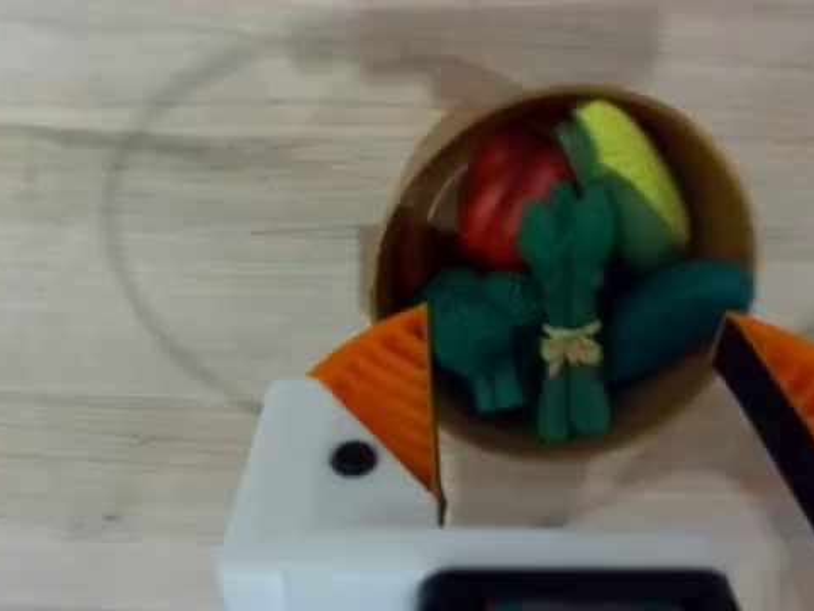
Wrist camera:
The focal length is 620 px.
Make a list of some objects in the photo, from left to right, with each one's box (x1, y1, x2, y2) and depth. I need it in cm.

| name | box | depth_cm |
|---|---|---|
| brown round bowl | [371, 87, 756, 457] | 26.6 |
| red bell pepper | [458, 127, 573, 270] | 24.0 |
| green asparagus bundle | [519, 183, 616, 443] | 21.6 |

